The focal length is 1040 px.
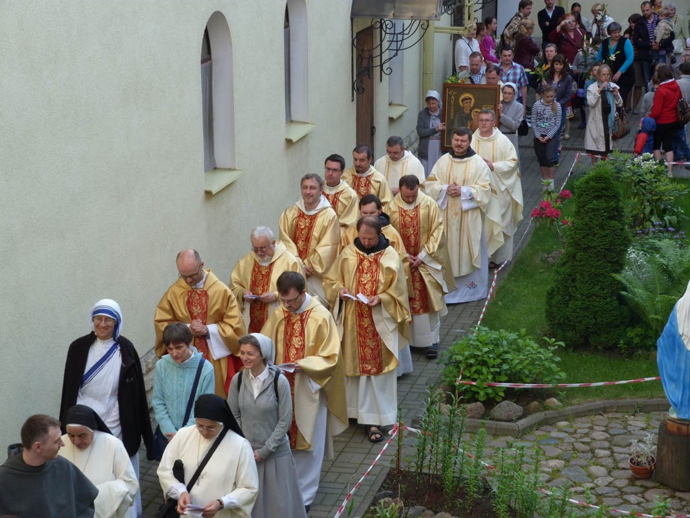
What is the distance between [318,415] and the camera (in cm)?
776

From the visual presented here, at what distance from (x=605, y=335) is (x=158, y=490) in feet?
16.0

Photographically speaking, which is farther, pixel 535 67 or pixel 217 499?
pixel 535 67

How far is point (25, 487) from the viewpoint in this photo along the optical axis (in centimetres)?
544

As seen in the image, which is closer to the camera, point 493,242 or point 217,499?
point 217,499

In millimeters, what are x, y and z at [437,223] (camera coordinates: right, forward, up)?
(938, 10547, 357)

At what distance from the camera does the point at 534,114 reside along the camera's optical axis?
1617 centimetres

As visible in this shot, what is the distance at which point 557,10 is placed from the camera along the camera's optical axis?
21641 millimetres

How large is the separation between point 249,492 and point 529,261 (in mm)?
8342

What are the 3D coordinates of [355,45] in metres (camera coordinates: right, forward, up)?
(0.15, 15.27, 3.14)

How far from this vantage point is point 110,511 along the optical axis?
5996mm

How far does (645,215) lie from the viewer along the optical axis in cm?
1345

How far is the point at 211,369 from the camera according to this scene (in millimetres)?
7137

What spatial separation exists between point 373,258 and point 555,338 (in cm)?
270

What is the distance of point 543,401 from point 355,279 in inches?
81.8

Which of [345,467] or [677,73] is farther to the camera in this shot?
[677,73]

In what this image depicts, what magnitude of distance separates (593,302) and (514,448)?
7.52ft

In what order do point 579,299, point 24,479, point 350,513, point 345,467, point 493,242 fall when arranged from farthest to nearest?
1. point 493,242
2. point 579,299
3. point 345,467
4. point 350,513
5. point 24,479

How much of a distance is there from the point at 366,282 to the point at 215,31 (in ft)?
11.4

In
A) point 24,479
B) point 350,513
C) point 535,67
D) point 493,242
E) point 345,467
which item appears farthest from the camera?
point 535,67

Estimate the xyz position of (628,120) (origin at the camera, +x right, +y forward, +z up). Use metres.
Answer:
(5.74, 21.09, 2.81)

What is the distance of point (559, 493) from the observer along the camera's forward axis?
25.7 feet

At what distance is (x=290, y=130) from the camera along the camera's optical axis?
42.4 ft
